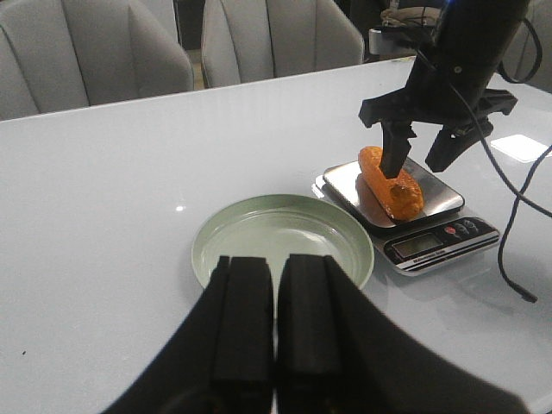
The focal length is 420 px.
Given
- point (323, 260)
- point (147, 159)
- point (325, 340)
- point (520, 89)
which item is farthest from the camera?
point (520, 89)

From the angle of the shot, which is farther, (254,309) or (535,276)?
(535,276)

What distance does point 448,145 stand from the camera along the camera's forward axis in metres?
0.43

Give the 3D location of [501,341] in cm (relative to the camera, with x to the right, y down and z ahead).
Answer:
(20.9, 14.3, 39.6)

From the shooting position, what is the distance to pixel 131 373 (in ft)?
1.22

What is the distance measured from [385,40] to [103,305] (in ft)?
1.27

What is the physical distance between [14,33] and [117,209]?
0.67 m

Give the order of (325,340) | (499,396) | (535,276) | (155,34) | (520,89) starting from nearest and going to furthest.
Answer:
1. (499,396)
2. (325,340)
3. (535,276)
4. (520,89)
5. (155,34)

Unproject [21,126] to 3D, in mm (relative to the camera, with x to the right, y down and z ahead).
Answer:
(-467, -113, 782)

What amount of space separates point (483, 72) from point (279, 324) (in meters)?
0.34

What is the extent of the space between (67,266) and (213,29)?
83.2 cm

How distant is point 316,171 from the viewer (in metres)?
0.65

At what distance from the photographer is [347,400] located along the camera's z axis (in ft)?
0.24

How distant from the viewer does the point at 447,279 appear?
1.512 ft

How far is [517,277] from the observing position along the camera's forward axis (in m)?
0.46

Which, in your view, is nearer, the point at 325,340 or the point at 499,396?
the point at 499,396

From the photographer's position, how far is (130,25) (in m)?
1.07

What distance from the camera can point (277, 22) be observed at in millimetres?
1246

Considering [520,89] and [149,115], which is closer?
[149,115]

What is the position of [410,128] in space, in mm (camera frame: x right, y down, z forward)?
(133, -59, 424)

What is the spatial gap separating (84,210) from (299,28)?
90.5cm

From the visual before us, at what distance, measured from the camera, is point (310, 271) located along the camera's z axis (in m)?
0.11
